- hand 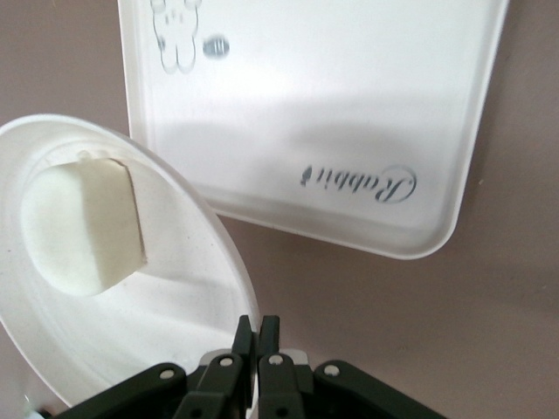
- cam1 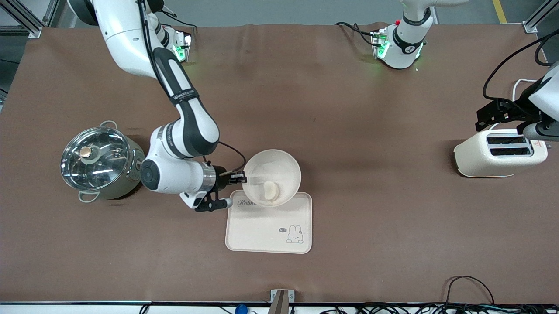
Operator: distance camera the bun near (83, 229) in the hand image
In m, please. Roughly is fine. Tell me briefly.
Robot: 0.14 m or so.
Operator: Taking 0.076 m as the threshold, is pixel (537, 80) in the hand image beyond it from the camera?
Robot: Yes.
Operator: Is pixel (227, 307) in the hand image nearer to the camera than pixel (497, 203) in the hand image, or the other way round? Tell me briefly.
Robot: That would be pixel (227, 307) in the hand image.
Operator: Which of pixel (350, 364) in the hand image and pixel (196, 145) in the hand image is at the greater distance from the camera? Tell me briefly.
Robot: The more distant is pixel (196, 145) in the hand image.
